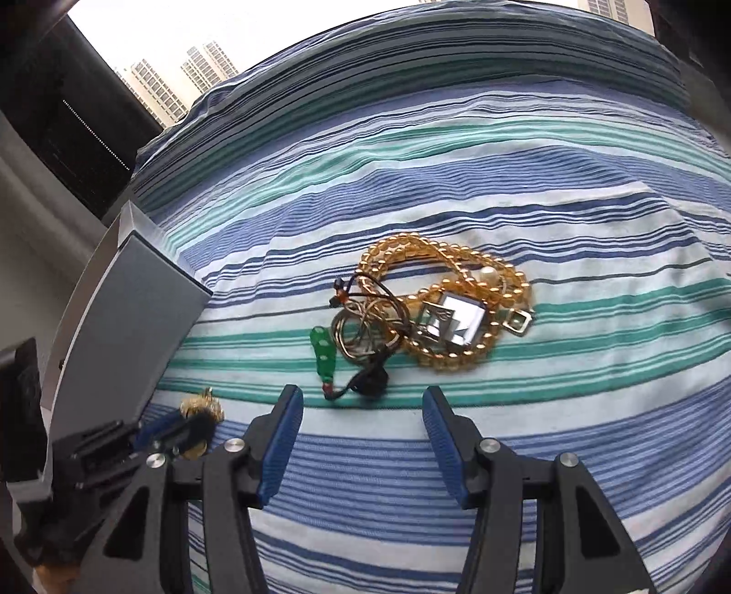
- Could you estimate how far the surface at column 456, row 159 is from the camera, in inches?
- Approx. 7.2 inches.
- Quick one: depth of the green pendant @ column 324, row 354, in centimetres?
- Approx. 14.6 centimetres.
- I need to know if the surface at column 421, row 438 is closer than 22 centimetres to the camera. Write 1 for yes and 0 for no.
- 1
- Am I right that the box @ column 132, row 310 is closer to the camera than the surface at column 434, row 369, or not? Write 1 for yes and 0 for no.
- 0
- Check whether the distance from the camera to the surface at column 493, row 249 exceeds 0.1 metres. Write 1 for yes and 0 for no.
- 1
